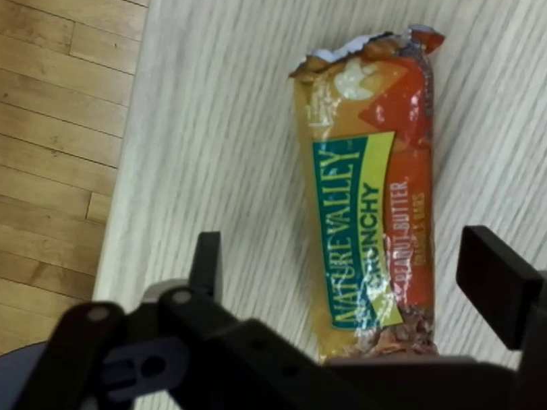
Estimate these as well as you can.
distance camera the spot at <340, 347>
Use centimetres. about 17.5 cm
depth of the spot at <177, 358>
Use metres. about 0.107 m
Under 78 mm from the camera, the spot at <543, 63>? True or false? false
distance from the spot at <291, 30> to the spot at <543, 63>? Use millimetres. about 86 mm
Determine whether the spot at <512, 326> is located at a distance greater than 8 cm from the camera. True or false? true
